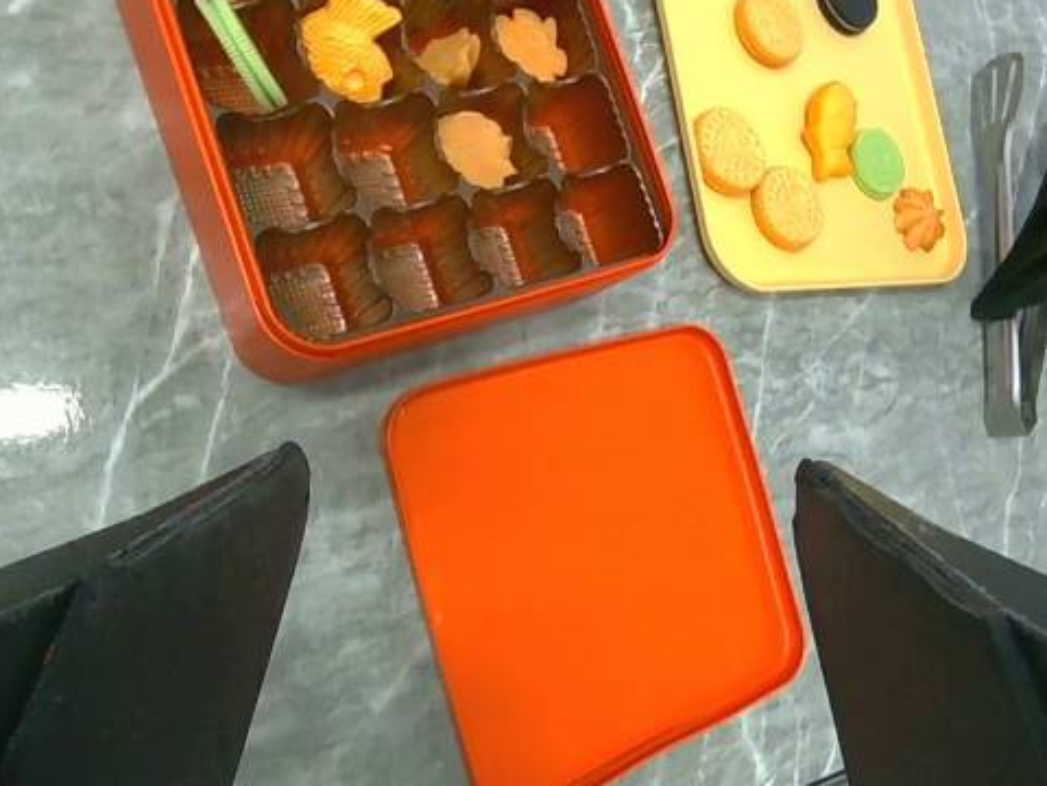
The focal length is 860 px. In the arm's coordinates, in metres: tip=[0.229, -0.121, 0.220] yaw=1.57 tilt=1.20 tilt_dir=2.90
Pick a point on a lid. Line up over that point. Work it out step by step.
Lid: pixel (585, 564)
Where the gripper would land: (282, 534)
Offset right in the picture ≈ 0.134 m
Offset up in the picture ≈ -0.008 m
Picture right, in the arm's axes = (cos(yaw), sin(yaw)) = (cos(1.57), sin(1.57)) = (0.001, 1.000)
Picture up, in the arm's axes = (-sin(yaw), cos(yaw)) = (-1.000, 0.001)
Move = offset right × picture right + offset up × picture up = 0.134 × (0.001, 1.000) + (-0.008) × (-1.000, 0.001) = (0.008, 0.134) m
Target = tip + move = (0.229, -0.121) + (0.008, 0.134) = (0.237, 0.013) m
Distance to move = √(0.008² + 0.134²) = 0.134 m
Lined up to begin with (within 0.02 m)? 0.134 ≥ 0.02, so no
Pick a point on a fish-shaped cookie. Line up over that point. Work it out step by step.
Fish-shaped cookie: pixel (829, 127)
Where the gripper would land: (282, 534)
Offset right in the picture ≈ 0.286 m
Offset up in the picture ≈ 0.246 m
Picture right, in the arm's axes = (cos(yaw), sin(yaw)) = (cos(1.57), sin(1.57)) = (0.001, 1.000)
Picture up, in the arm's axes = (-sin(yaw), cos(yaw)) = (-1.000, 0.001)
Move = offset right × picture right + offset up × picture up = 0.286 × (0.001, 1.000) + 0.246 × (-1.000, 0.001) = (-0.246, 0.286) m
Target = tip + move = (0.229, -0.121) + (-0.246, 0.286) = (-0.017, 0.165) m
Distance to move = √((-0.246)² + 0.286²) = 0.377 m
Lined up to begin with (within 0.02 m)? 0.377 ≥ 0.02, so no
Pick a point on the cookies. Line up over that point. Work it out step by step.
Cookies: pixel (771, 25)
Where the gripper would land: (282, 534)
Offset right in the picture ≈ 0.245 m
Offset up in the picture ≈ 0.302 m
Picture right, in the arm's axes = (cos(yaw), sin(yaw)) = (cos(1.57), sin(1.57)) = (0.001, 1.000)
Picture up, in the arm's axes = (-sin(yaw), cos(yaw)) = (-1.000, 0.001)
Move = offset right × picture right + offset up × picture up = 0.245 × (0.001, 1.000) + 0.302 × (-1.000, 0.001) = (-0.302, 0.245) m
Target = tip + move = (0.229, -0.121) + (-0.302, 0.245) = (-0.073, 0.124) m
Distance to move = √((-0.302)² + 0.245²) = 0.389 m
Lined up to begin with (within 0.02 m)? 0.389 ≥ 0.02, so no
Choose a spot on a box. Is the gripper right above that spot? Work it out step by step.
Box: pixel (214, 182)
Where the gripper would land: (282, 534)
Offset right in the picture ≈ -0.044 m
Offset up in the picture ≈ 0.111 m
Picture right, in the arm's axes = (cos(yaw), sin(yaw)) = (cos(1.57), sin(1.57)) = (0.001, 1.000)
Picture up, in the arm's axes = (-sin(yaw), cos(yaw)) = (-1.000, 0.001)
Move = offset right × picture right + offset up × picture up = -0.044 × (0.001, 1.000) + 0.111 × (-1.000, 0.001) = (-0.111, -0.044) m
Target = tip + move = (0.229, -0.121) + (-0.111, -0.044) = (0.118, -0.165) m
Distance to move = √((-0.111)² + (-0.044)²) = 0.119 m
Lined up (within 0.02 m)? 0.119 ≥ 0.02, so no
